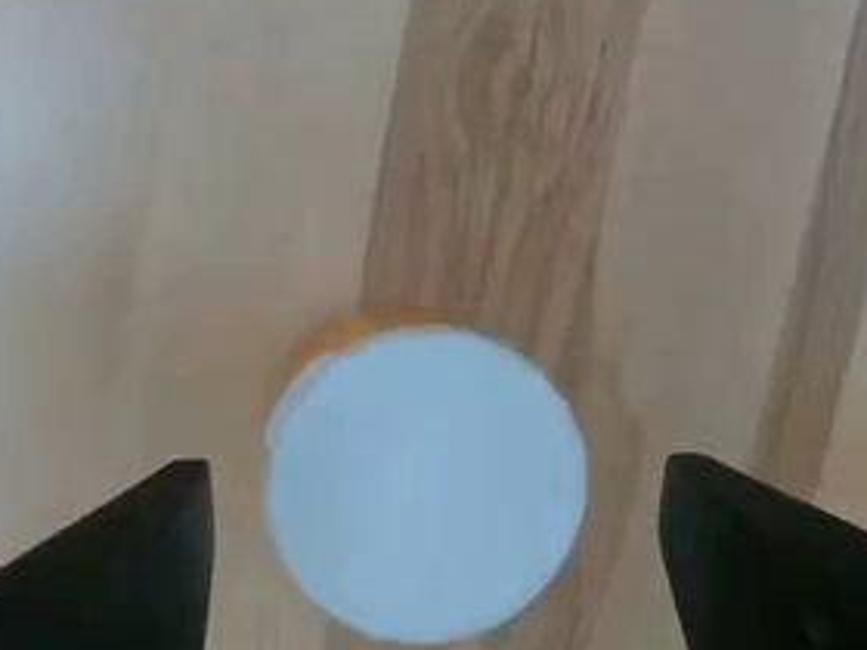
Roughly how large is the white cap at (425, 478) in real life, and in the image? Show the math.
Real size ≈ 4.5 cm
Edges: (425, 326), (425, 642)
Size in pixels = 642 - 326 = 316 px
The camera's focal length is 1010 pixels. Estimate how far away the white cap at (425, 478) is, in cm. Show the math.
Distance from the camera = focal length × real size / size in pixels = 1010 × 4.5 / 316 = 14.4 cm
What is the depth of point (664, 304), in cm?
21.2
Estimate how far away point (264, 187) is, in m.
0.201
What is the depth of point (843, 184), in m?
0.212
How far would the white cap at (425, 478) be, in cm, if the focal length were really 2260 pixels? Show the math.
Distance from the camera = focal length × real size / size in pixels = 2260 × 4.5 / 316 = 32.2 cm
